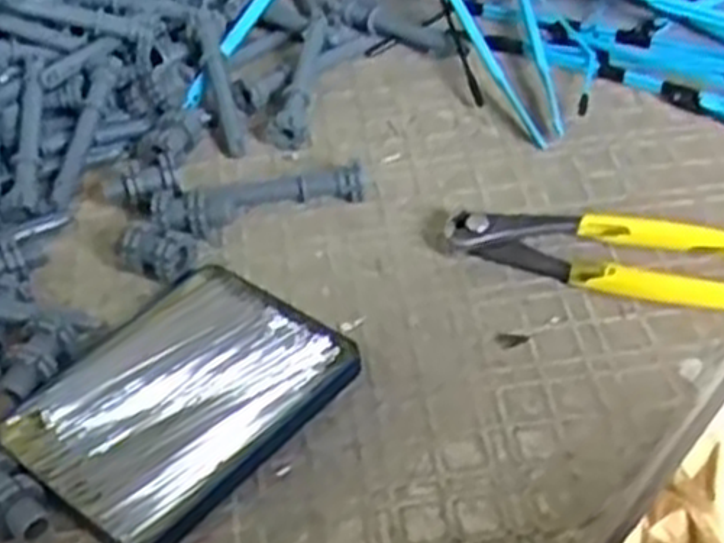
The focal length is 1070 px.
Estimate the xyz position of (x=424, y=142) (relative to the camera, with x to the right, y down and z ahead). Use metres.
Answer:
(0.033, -0.068, 0.569)

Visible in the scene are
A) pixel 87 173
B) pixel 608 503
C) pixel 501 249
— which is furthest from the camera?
pixel 87 173

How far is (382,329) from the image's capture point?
473 millimetres

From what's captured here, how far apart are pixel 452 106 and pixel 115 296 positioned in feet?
0.697

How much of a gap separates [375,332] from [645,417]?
0.120 m

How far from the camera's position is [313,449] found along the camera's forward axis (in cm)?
42.9

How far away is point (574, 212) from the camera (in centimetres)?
52.0

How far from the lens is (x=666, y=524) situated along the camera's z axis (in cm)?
89.2

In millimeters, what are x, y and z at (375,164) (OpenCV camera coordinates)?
(7, -56, 561)

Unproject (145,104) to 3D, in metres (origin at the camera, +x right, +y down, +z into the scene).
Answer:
(-0.116, -0.089, 0.582)

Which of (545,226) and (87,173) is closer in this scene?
(545,226)

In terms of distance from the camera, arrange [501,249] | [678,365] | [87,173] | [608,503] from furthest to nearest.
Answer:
1. [87,173]
2. [501,249]
3. [678,365]
4. [608,503]

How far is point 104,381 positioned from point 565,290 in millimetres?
205

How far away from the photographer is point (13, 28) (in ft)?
1.933

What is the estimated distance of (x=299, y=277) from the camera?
501 millimetres

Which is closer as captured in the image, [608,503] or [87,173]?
[608,503]

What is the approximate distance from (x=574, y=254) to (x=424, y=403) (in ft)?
0.357

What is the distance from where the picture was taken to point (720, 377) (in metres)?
0.442

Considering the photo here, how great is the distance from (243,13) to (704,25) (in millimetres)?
257

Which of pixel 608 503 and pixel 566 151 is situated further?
pixel 566 151

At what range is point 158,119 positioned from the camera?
577 mm

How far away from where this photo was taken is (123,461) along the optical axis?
0.425 meters

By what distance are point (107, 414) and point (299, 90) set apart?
0.221m
